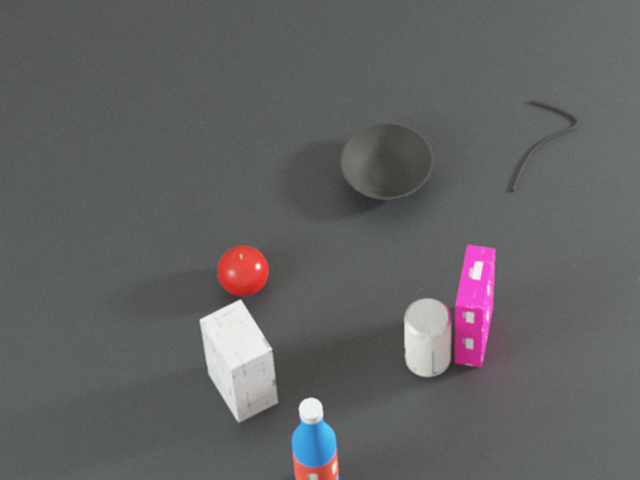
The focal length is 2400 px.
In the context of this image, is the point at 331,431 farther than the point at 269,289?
No

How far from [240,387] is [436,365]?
0.962 feet

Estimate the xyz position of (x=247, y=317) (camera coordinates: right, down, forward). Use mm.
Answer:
(-102, 109, 3387)

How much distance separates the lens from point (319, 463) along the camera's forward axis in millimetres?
3297

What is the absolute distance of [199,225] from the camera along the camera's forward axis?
144.11 inches

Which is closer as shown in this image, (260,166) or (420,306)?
(420,306)

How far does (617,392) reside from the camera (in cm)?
347.9

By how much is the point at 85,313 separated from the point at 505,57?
0.789m

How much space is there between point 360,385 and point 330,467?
0.209 meters

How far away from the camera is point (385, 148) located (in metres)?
3.711

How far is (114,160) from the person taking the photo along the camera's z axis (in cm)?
373.1

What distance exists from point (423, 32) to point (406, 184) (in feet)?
0.968

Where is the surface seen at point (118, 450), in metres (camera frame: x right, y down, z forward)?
(-0.290, 0.303, 3.461)

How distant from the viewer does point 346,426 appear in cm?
346.7

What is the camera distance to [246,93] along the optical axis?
3789mm

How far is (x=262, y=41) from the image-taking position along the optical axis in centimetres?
384.2
